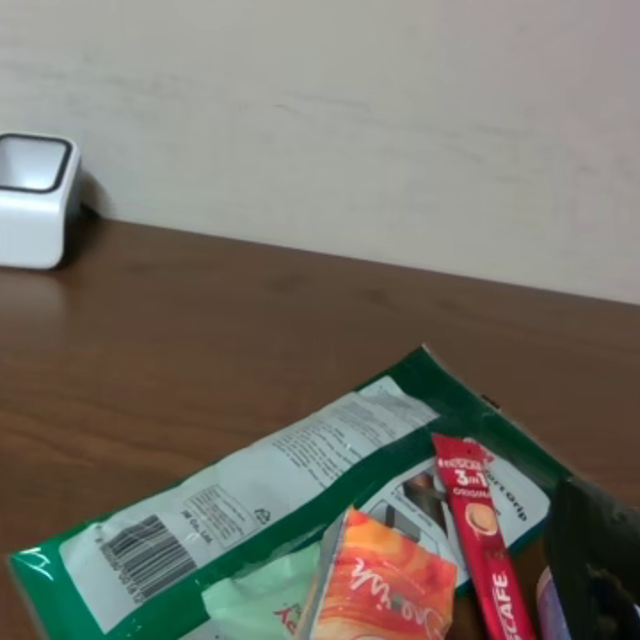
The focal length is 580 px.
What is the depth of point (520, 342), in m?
0.51
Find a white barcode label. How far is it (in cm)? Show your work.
Pixel: (150, 559)
Endpoints: (119, 575), (175, 538)
Apparent span = √((175 − 119)² + (575 − 538)²) = 67 px
Physical span ≈ 2.9 cm
Distance = focal length × physical span / apparent span = 580 × 2.9 / 67 = 25.1 cm
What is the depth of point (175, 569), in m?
0.25
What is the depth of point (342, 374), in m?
0.43
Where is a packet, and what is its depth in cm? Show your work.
Pixel: (383, 589)
Endpoints: (319, 572), (451, 610)
Apparent span = √((451 − 319)² + (610 − 572)²) = 137 px
Physical span ≈ 5.3 cm
Distance = focal length × physical span / apparent span = 580 × 5.3 / 137 = 22.4 cm
